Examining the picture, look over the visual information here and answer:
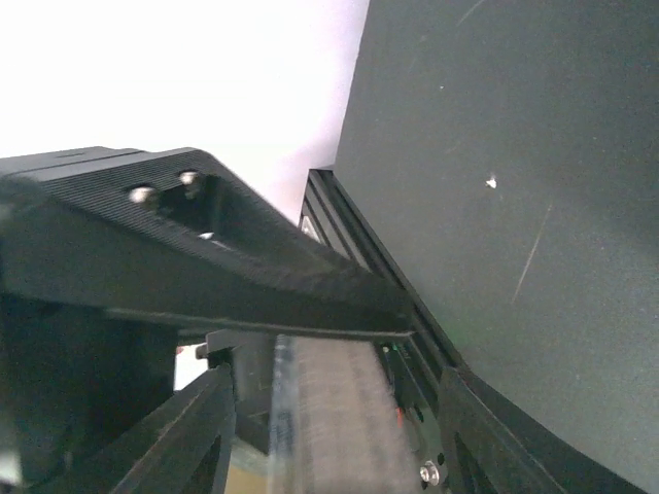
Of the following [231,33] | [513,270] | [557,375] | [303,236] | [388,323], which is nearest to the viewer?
[388,323]

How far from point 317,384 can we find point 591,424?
0.589ft

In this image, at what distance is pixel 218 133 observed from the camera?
0.501 meters

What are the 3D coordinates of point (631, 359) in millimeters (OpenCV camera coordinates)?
(130, 47, 168)

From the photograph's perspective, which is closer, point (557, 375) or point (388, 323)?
point (388, 323)

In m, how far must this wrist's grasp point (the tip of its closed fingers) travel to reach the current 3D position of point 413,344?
0.231

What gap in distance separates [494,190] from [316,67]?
327 millimetres

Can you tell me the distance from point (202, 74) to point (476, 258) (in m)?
0.369

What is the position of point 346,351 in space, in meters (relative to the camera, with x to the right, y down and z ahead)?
(0.004, 0.021, 0.081)

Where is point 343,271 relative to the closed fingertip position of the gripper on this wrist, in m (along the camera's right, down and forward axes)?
(0.002, -0.028, 0.000)

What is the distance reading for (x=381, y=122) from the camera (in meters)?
0.375

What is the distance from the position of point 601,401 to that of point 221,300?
0.618 feet

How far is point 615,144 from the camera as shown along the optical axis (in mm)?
174

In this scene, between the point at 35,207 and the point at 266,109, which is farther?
the point at 266,109

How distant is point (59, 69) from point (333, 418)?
19.38 inches

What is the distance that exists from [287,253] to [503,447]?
0.063 metres

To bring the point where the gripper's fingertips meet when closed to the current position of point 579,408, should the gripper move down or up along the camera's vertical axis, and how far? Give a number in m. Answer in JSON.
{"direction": "down", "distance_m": 0.043}

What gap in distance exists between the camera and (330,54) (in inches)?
18.93

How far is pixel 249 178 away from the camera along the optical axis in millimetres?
552

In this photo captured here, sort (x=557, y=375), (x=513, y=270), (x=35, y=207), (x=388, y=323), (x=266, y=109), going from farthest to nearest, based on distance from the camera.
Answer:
(x=266, y=109) → (x=513, y=270) → (x=557, y=375) → (x=388, y=323) → (x=35, y=207)

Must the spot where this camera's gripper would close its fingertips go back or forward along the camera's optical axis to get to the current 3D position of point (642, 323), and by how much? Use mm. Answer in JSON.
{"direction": "forward", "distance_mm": 69}

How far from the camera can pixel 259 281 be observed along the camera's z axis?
0.255ft

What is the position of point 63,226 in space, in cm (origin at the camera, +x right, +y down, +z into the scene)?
(-4.4, -0.4, 6.6)

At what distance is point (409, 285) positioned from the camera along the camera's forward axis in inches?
13.01

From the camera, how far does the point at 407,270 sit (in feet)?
1.107

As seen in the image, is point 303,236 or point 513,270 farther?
point 513,270

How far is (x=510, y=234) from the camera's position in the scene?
23.0 centimetres
